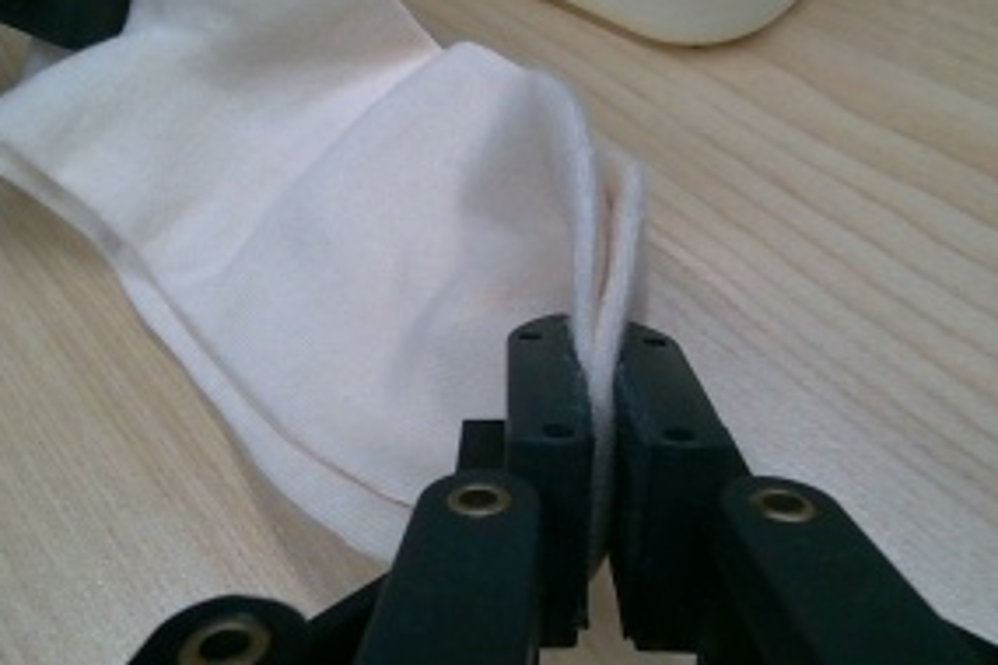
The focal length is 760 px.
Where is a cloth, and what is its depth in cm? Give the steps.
Location: (348, 194)
Opposite edges: (174, 350), (500, 59)
Size in the image = √((500 − 174)² + (350 − 59)²) = 437 px
Real size ≈ 9.2 cm
Distance from the camera = focal length × real size / size in the image = 760 × 9.2 / 437 = 16.0 cm
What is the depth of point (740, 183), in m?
0.157
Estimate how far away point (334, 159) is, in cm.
16.3
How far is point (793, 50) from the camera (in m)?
0.177
